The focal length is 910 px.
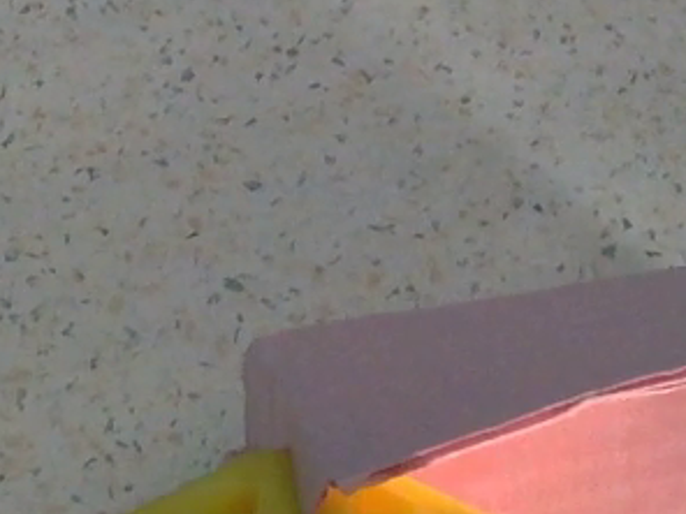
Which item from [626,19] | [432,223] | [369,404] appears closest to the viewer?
[369,404]

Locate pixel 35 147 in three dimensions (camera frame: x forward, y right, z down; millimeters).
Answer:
(219, -77, -27)

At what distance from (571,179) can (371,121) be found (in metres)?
0.055

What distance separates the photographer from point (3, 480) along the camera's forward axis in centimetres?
19.4

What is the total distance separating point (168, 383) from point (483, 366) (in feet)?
0.377

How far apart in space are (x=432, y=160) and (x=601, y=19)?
0.072 m

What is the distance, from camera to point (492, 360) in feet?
0.361

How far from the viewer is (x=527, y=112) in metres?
0.248

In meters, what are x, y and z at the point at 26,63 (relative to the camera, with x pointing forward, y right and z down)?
(0.226, -0.082, -0.050)

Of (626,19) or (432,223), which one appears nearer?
(432,223)

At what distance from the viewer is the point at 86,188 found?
21.8cm

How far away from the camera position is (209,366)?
0.210 meters

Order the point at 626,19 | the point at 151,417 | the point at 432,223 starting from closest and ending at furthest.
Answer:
the point at 151,417 < the point at 432,223 < the point at 626,19

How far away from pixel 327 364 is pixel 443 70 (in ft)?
0.515

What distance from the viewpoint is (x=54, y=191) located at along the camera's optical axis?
0.710 ft

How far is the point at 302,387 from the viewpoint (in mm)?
102

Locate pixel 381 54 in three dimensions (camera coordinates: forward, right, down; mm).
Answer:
(245, 10, -56)

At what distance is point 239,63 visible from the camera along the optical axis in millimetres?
237

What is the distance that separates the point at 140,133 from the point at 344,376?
13.9 cm

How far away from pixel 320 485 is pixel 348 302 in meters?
0.137

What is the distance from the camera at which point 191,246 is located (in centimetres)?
21.8

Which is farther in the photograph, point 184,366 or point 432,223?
point 432,223

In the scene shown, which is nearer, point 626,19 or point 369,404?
point 369,404
